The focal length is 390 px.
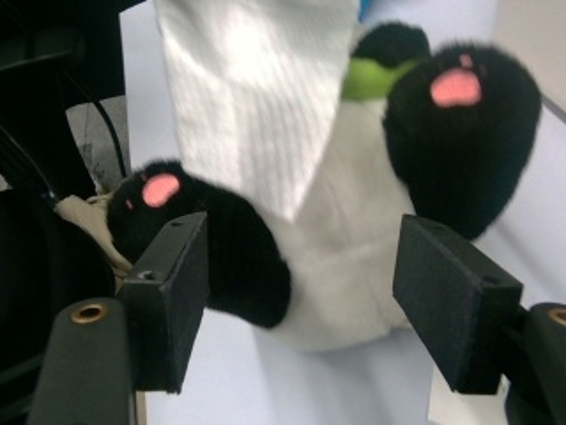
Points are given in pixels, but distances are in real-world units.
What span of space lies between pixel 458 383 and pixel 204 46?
113 mm

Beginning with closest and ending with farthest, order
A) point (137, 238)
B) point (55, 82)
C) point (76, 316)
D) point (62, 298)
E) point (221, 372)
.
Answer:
1. point (76, 316)
2. point (137, 238)
3. point (221, 372)
4. point (62, 298)
5. point (55, 82)

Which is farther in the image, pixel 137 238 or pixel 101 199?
pixel 101 199

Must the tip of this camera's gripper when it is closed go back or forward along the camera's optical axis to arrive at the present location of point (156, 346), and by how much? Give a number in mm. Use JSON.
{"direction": "back", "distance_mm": 44}

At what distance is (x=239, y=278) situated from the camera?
139 mm

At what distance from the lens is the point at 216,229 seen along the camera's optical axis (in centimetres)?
13.1

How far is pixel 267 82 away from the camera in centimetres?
11.8

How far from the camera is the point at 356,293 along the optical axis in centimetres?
15.7

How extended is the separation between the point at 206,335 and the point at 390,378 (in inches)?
4.05

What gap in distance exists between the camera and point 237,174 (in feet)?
0.372

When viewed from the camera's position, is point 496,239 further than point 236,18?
Yes

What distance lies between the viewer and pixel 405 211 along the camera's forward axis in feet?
0.489

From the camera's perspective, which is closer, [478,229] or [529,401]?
[529,401]

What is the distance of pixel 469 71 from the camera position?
0.391 feet

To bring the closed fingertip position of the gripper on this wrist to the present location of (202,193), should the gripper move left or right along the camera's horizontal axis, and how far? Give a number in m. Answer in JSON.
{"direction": "left", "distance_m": 0.032}

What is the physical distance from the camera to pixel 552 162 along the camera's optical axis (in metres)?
0.250

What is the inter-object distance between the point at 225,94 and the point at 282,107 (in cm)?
1.7

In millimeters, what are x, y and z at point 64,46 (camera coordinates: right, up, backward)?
(-255, 194, -435)

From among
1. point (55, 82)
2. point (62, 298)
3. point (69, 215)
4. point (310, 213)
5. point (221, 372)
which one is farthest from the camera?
point (55, 82)

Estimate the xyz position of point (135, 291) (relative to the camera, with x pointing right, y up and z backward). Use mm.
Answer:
(-26, -14, -66)

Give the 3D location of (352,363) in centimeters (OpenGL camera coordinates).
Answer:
(3.6, -7.8, -19.9)

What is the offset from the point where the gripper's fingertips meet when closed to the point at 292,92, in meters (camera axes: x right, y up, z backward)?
(-0.001, 0.043, -0.005)

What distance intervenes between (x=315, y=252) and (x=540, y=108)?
87 millimetres

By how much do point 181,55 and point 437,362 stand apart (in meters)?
0.106

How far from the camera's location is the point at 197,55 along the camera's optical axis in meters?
0.115

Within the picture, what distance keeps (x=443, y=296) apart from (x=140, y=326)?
0.060m

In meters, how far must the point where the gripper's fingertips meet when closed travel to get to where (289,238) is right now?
0.035
